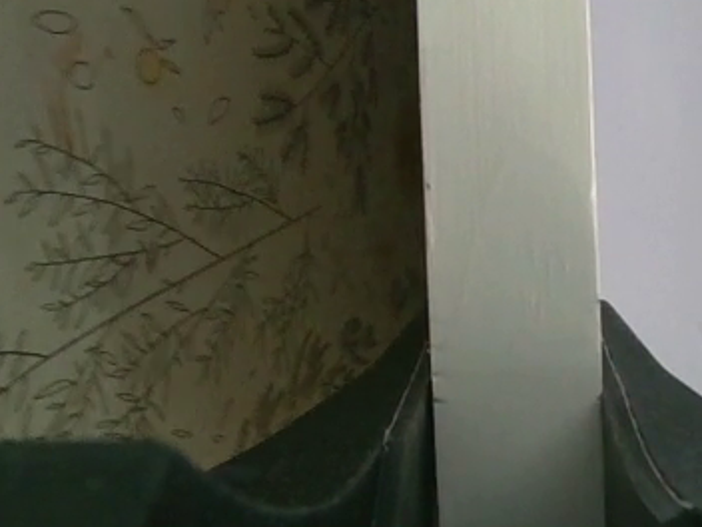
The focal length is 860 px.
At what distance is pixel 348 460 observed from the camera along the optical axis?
8.0 centimetres

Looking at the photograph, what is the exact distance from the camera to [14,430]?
158mm

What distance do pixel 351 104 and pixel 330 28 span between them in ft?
0.084

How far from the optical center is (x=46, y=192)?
0.536 feet

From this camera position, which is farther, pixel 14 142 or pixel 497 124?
pixel 14 142

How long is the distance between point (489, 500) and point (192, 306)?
11.3cm

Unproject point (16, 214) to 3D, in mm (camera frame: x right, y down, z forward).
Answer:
(-54, -9, 158)

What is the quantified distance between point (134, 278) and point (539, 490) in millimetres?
108

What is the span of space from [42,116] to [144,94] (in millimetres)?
28

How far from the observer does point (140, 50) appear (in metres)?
0.185

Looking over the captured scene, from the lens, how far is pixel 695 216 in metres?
0.487

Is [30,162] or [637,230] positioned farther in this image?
[637,230]

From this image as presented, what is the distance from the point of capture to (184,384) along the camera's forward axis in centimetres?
20.1

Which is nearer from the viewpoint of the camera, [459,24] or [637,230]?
[459,24]

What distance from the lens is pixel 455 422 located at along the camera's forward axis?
0.103 meters

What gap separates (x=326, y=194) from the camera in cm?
26.1

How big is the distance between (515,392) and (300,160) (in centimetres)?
15.6

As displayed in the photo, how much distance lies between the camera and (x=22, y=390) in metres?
0.160

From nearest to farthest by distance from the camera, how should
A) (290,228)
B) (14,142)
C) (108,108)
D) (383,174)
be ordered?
1. (14,142)
2. (108,108)
3. (290,228)
4. (383,174)

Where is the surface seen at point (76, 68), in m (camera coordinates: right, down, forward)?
(-0.049, -0.036, 0.169)

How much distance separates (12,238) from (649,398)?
0.111m

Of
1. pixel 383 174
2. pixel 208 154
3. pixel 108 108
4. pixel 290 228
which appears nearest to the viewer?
pixel 108 108

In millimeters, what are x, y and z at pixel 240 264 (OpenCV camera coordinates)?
(-26, 0, 220)
